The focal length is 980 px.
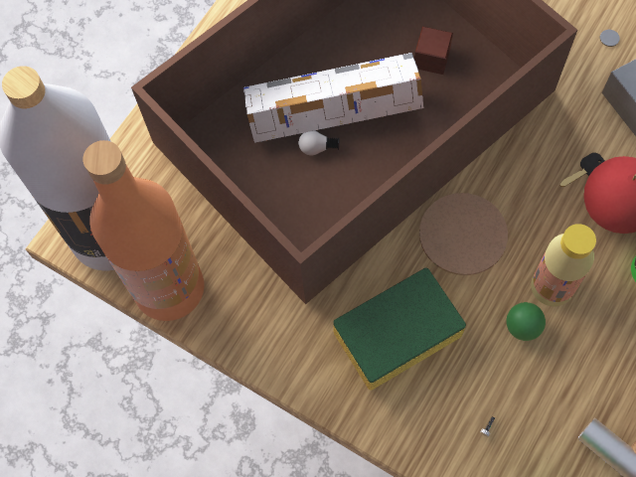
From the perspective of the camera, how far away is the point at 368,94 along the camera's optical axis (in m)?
1.046

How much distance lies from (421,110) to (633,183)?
0.820ft

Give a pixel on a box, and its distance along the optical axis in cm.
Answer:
[333,97], 104.3 cm

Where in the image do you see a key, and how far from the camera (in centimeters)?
(586, 167), 107.2 centimeters

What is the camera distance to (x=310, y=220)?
3.474 ft

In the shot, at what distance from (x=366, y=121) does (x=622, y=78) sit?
0.283m

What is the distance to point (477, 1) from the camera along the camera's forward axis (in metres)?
1.103

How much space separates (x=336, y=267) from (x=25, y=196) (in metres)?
1.149

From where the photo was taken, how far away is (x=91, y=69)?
2.085 m

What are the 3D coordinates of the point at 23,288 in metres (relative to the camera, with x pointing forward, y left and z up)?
(1.900, 0.572, -0.097)

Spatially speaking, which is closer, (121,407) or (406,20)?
(406,20)

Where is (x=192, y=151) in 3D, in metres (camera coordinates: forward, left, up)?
(0.964, 0.124, 0.086)

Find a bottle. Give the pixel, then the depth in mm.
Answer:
(564, 265), 925 mm

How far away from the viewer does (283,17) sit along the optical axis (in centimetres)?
109.1

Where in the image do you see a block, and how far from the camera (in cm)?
(432, 50), 109.4 cm

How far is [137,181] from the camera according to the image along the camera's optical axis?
82.7 centimetres

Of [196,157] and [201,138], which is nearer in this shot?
[196,157]

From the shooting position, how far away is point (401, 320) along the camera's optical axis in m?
0.977

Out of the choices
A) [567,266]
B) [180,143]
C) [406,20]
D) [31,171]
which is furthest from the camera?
[406,20]

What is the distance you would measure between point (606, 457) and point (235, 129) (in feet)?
1.722

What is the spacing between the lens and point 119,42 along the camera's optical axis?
210.8 cm
